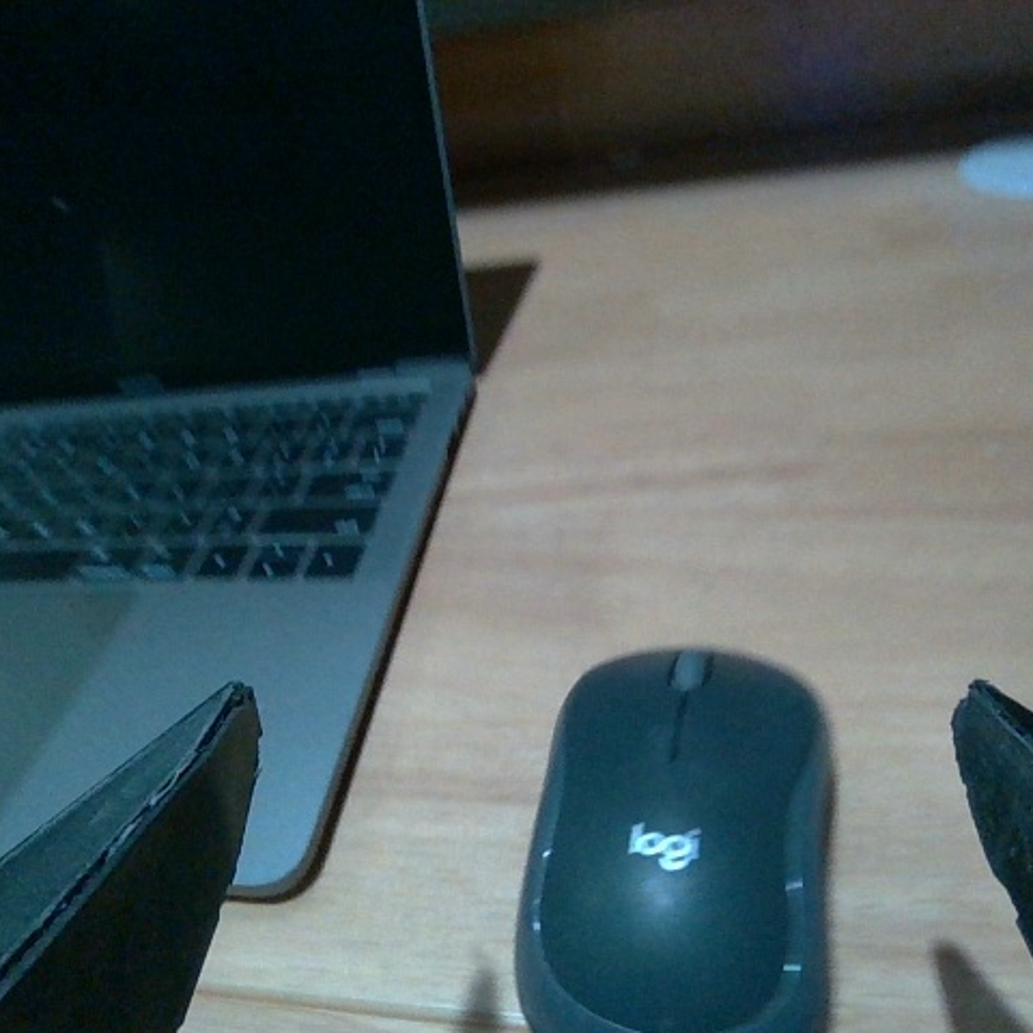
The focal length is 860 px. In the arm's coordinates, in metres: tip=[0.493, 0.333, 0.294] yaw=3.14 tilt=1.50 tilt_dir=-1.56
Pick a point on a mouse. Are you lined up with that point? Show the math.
Mouse: pixel (674, 844)
Spot straight below the gripper: (659, 997)
Gap right in the image: about 0.007 m
Gap up in the image: about 0.023 m
Image right, in the arm's axes = (cos(yaw), sin(yaw)) = (cos(3.14), sin(3.14)) = (-1.000, 0.002)
Image up, in the arm's axes = (-sin(yaw), cos(yaw)) = (-0.002, -1.000)
Move = gap right * image right + gap up * image up = 0.007 * (-1.000, 0.002) + 0.023 * (-0.002, -1.000) = (-0.007, -0.023) m
Target = tip + move = (0.493, 0.333) + (-0.007, -0.023) = (0.486, 0.310) m
Distance to move = sqrt((-0.007)^2 + (-0.023)^2) = 0.024 m
Lined up (within 0.02 m)? 0.024 >= 0.02, so no
